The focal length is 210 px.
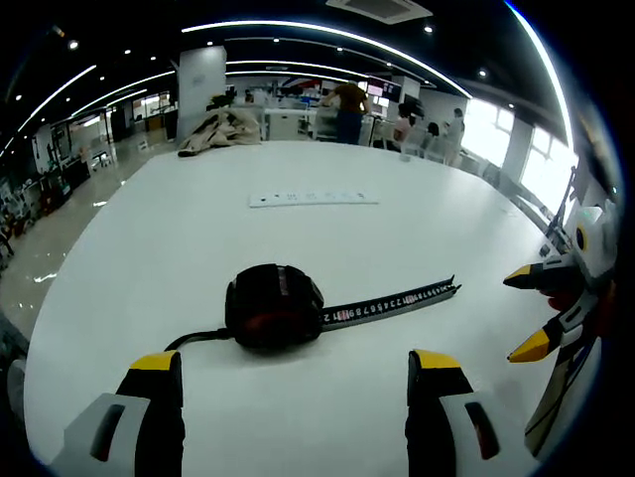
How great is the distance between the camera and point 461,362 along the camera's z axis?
0.612 ft

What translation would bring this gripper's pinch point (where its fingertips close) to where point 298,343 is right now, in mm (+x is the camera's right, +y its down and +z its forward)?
(-10, 35, 86)

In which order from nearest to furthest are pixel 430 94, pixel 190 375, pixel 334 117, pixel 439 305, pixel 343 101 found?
pixel 190 375 < pixel 439 305 < pixel 343 101 < pixel 334 117 < pixel 430 94

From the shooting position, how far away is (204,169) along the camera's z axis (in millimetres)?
550

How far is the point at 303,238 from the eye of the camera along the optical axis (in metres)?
0.34

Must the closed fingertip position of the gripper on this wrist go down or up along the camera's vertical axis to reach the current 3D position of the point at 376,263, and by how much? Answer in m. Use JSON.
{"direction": "up", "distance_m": 0.040}

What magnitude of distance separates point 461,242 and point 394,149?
2.72 meters

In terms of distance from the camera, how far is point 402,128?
2335 mm

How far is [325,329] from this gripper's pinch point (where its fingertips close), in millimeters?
109

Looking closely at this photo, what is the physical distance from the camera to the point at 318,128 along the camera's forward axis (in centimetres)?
288.7

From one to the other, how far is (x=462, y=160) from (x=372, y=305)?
4.99m

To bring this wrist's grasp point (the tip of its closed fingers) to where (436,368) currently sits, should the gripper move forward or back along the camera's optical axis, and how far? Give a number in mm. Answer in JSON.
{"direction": "back", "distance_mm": 42}

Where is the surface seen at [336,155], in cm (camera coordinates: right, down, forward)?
(12.3, -37.1, 75.2)

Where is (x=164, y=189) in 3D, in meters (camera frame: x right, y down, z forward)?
(-0.368, -0.163, 0.448)

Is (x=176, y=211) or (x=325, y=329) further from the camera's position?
(x=176, y=211)

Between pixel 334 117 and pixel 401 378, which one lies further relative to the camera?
pixel 334 117

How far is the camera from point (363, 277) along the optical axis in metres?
0.29

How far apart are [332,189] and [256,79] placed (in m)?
6.26

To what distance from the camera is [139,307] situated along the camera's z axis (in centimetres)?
20.6

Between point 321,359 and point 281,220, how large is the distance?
250 mm

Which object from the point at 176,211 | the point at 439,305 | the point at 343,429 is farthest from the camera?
the point at 176,211

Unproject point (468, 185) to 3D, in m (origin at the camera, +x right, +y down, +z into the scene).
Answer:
(0.896, -0.362, 0.856)

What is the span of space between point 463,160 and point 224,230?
5042 mm

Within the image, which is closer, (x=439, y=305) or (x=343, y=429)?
(x=343, y=429)

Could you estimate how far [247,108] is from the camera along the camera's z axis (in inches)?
35.17

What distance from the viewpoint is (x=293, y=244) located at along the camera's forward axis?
1.065 ft

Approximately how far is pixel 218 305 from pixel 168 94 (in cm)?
635.3
